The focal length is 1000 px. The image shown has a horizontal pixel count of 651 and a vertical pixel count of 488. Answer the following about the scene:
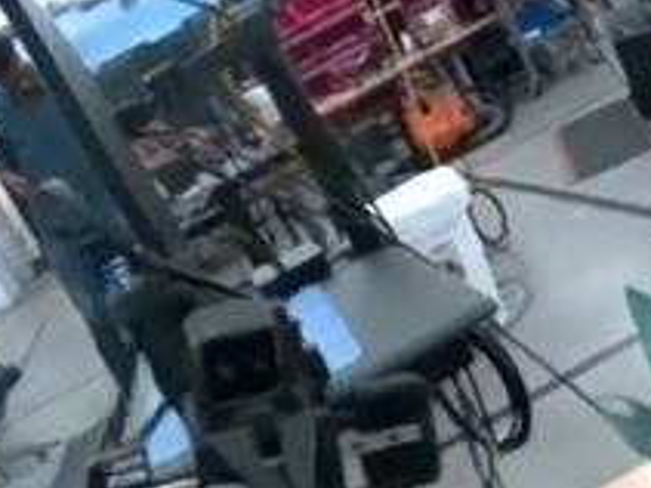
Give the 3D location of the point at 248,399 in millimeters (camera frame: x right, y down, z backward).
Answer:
(-43, 87, -545)

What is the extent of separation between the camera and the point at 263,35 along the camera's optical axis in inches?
56.99

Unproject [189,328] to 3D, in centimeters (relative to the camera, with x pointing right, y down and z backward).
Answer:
(-7.5, 4.8, -55.0)

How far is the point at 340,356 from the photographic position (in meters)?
1.247

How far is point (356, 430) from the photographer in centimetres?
55.3

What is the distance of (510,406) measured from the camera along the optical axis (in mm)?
1549

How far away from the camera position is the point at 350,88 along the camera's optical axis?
6.043 meters

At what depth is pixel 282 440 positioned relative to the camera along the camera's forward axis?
0.514m

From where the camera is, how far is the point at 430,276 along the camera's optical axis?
4.530 ft

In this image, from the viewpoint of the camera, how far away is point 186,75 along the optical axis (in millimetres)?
1417

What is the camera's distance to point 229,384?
21.36 inches
